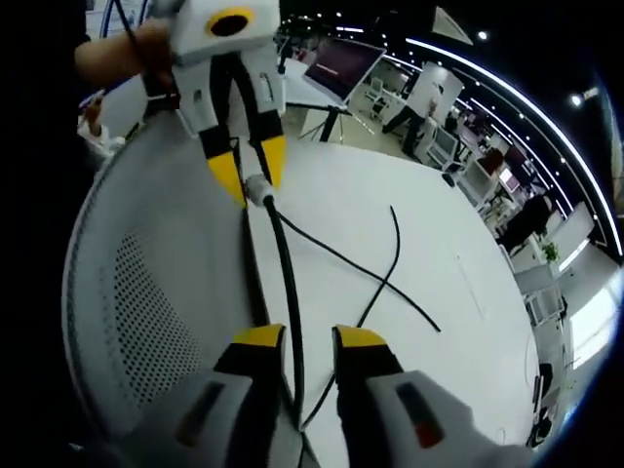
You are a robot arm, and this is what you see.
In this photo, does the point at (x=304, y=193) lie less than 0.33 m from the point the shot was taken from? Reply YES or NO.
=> NO.
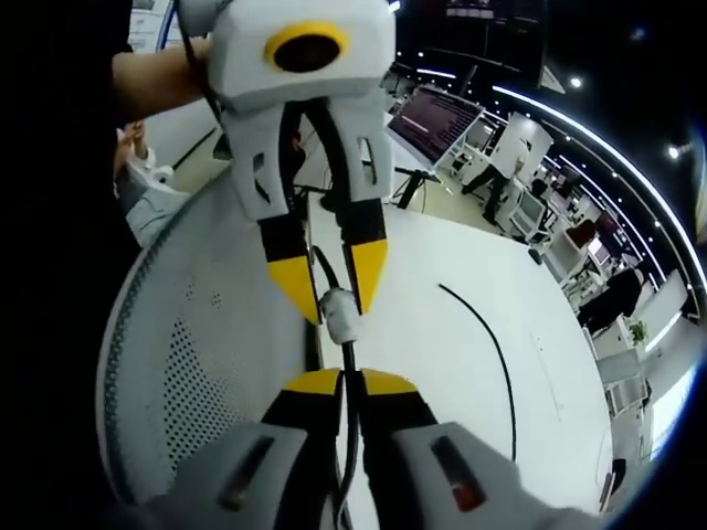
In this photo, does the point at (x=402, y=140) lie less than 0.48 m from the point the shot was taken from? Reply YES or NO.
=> NO.
